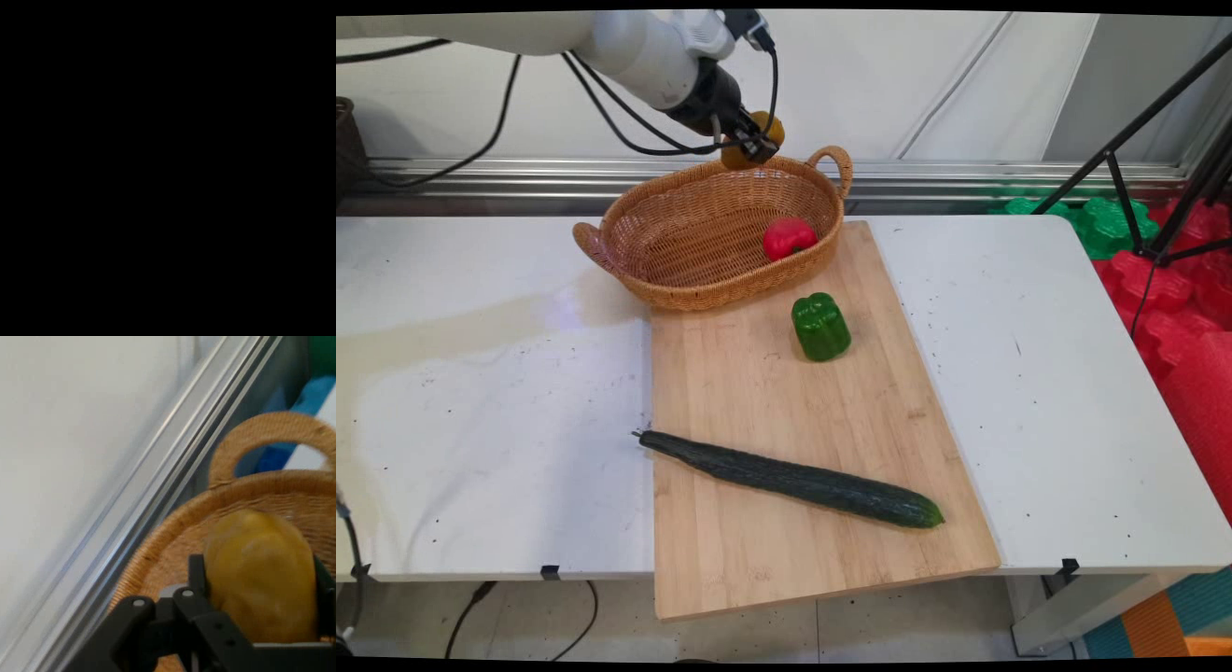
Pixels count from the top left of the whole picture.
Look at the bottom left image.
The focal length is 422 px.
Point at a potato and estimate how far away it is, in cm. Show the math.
Position in the image: (262, 577)
Opposite edges: (208, 579), (314, 574)
Size in the image = sqrt((314 - 208)^2 + (579 - 574)^2) = 106 px
Real size ≈ 3.8 cm
Distance from the camera = focal length * real size / size in the image = 422 * 3.8 / 106 = 15.1 cm
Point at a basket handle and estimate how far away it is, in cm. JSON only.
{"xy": [282, 430], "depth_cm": 30.0}
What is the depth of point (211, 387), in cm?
54.1
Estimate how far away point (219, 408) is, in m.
0.54
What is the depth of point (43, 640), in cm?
46.1
